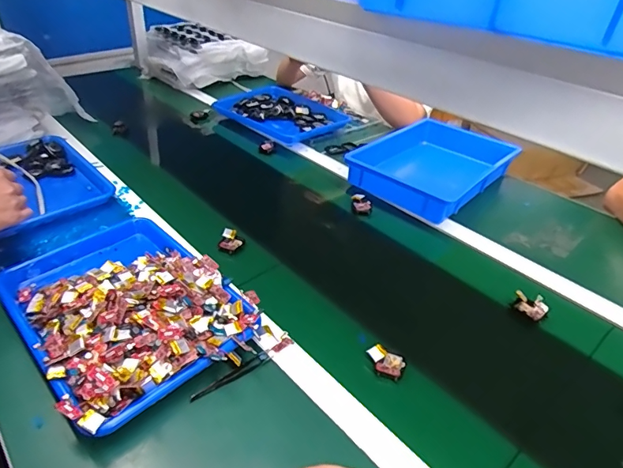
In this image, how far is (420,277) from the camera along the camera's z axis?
143.3 centimetres

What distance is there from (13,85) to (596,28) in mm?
1022

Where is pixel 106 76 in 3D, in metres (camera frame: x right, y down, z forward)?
(-0.722, -0.554, 1.501)

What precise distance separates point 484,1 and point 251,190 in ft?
4.799

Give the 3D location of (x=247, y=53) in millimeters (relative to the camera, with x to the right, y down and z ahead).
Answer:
(-199, -557, 1350)

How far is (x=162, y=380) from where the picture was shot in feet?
1.617

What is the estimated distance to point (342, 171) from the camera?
41.54 inches

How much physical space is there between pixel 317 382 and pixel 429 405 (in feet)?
0.447

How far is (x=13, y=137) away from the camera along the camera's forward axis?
3.049 feet

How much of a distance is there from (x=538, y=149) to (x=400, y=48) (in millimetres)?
2211

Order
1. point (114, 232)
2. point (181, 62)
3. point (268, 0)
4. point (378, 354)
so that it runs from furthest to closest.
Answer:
point (181, 62), point (114, 232), point (378, 354), point (268, 0)

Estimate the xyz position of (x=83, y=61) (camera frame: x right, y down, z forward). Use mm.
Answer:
(-1018, -770, 1897)

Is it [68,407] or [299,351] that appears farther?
[299,351]

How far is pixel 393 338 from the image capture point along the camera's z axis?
1.463 metres

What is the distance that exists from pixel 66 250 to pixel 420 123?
2.679ft

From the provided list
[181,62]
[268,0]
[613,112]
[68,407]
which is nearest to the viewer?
[613,112]

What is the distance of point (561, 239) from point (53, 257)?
0.871 metres

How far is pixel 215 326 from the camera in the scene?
22.30 inches

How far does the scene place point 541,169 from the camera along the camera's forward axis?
2.289 metres

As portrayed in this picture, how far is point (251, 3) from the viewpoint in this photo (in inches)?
16.72

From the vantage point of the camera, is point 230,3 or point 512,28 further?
point 230,3

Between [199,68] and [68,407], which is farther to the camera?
[199,68]

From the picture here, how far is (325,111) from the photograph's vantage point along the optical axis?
3.955 feet
